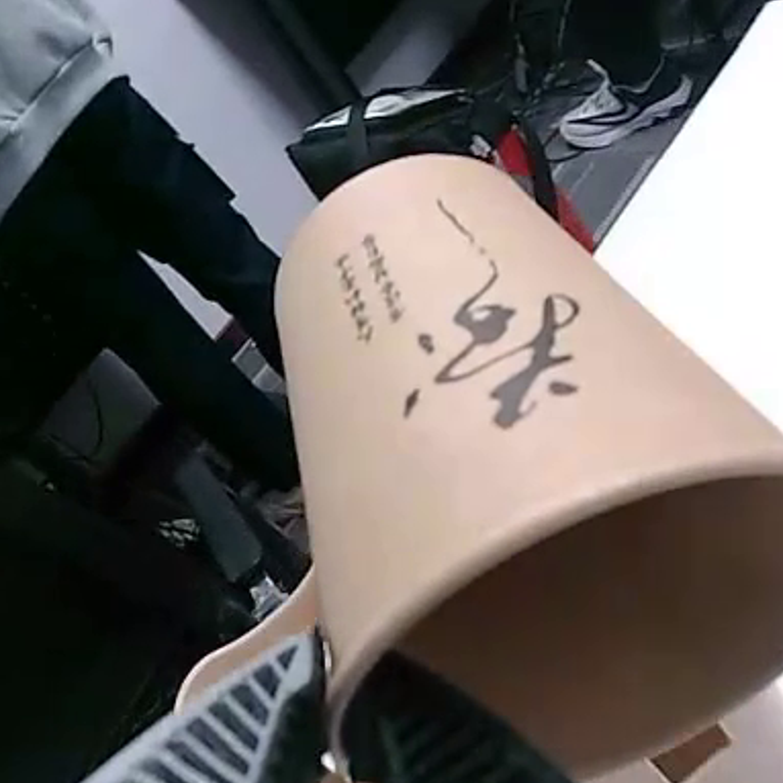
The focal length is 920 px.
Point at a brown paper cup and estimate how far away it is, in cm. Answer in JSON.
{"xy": [555, 516], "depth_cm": 9.9}
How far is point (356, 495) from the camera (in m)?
0.126
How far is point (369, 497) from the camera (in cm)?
12.3
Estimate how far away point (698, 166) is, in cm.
55.8
